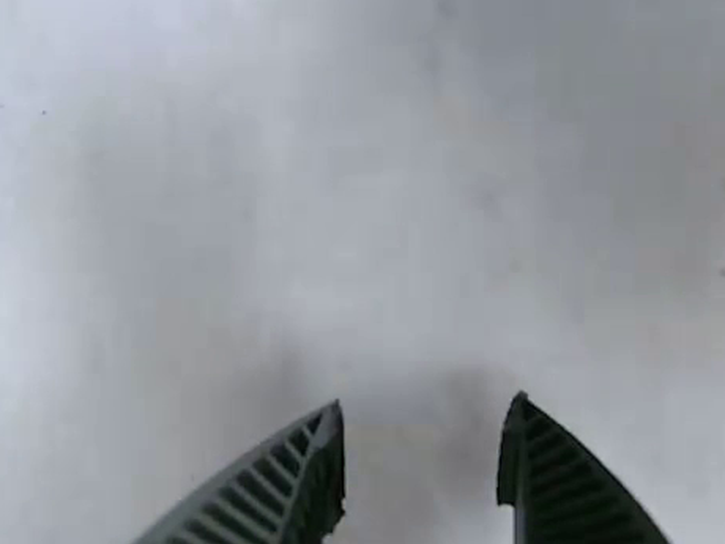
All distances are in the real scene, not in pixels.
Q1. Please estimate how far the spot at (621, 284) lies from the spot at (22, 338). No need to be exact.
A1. 14 cm

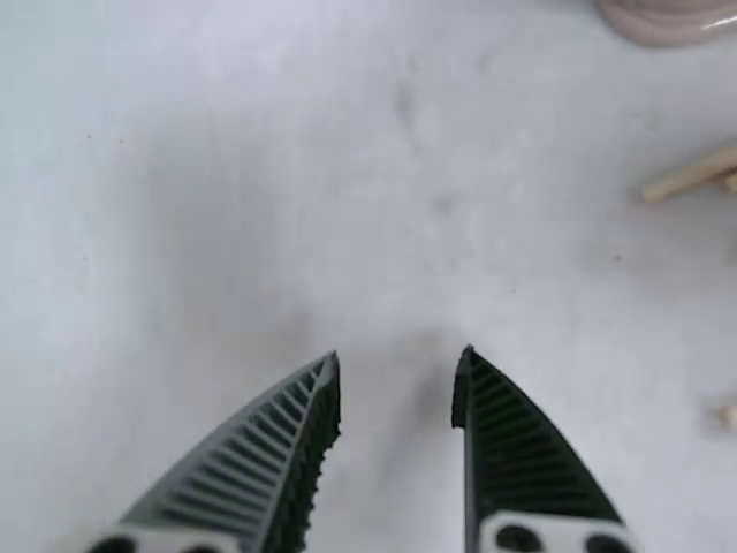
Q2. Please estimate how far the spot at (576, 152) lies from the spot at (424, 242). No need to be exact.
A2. 5 cm

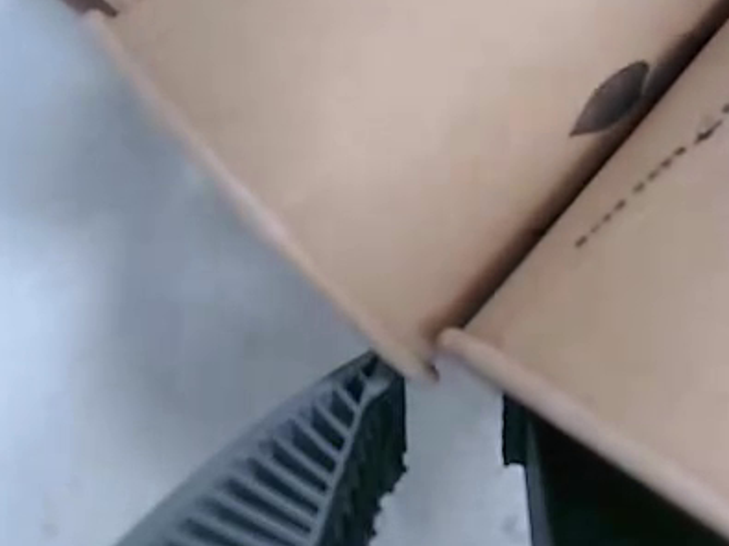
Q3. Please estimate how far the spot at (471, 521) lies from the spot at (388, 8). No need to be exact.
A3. 9 cm

